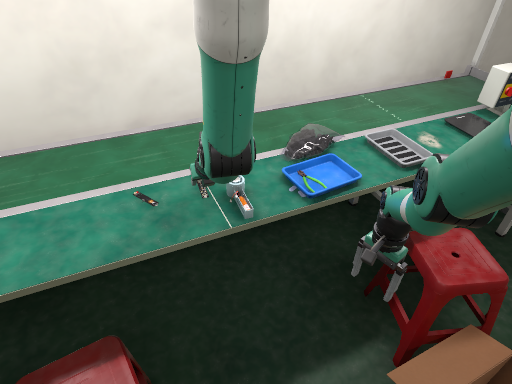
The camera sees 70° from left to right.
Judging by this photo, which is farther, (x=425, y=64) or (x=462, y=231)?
(x=425, y=64)

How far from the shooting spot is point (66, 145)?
4.233 ft

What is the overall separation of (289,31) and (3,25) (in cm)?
101.7

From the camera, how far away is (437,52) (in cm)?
198.2

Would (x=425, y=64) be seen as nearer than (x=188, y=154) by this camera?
No

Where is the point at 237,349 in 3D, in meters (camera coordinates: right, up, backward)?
(-0.076, -0.649, -1.508)

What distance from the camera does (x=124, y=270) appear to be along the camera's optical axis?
5.915ft

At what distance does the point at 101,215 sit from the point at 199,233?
28.4 centimetres

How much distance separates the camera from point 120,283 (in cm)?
174.1

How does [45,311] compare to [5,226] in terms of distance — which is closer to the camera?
[5,226]

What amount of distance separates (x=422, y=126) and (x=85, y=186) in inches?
51.03

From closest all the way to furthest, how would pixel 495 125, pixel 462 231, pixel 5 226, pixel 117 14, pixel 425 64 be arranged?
1. pixel 495 125
2. pixel 5 226
3. pixel 117 14
4. pixel 462 231
5. pixel 425 64

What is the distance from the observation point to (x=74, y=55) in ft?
4.087

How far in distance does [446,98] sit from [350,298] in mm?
1063

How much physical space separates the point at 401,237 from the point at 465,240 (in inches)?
35.12

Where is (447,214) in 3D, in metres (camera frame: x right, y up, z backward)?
(0.230, -0.027, -0.440)

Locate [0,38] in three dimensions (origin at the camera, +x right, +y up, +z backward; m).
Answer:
(-0.791, 0.475, -1.132)

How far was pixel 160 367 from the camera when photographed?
1.437 m

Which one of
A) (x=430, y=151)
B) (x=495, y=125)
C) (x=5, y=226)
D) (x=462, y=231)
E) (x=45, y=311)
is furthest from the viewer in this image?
(x=45, y=311)

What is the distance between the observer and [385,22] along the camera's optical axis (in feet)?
5.644

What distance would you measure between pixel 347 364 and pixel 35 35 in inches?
64.39

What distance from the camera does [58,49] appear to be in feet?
3.988

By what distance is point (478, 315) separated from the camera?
149.6 cm
